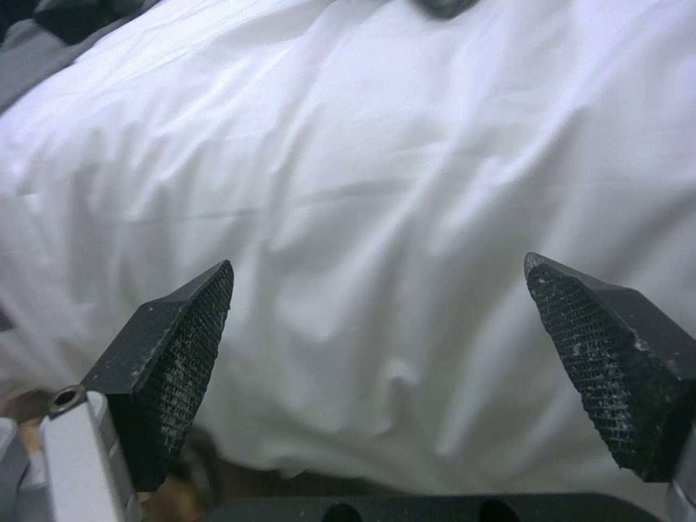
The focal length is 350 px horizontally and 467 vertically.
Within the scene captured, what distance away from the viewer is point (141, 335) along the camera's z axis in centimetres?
8.4

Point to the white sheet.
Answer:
(376,348)

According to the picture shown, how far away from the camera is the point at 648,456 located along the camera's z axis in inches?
2.97

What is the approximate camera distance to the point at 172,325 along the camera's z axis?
0.282 feet

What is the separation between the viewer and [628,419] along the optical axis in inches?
3.16

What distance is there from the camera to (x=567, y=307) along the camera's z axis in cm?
10.0

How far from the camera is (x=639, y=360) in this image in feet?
0.248
